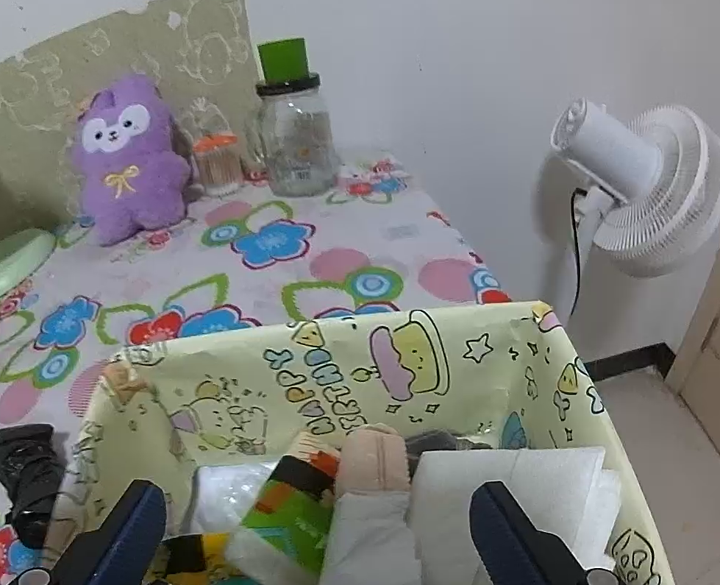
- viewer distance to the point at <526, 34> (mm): 591
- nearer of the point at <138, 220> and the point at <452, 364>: point at <452, 364>
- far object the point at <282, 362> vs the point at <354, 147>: point at <354, 147>
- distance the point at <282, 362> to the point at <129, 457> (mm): 77
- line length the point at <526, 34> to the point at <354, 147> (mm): 336
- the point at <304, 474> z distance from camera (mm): 170
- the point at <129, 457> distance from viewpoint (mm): 161
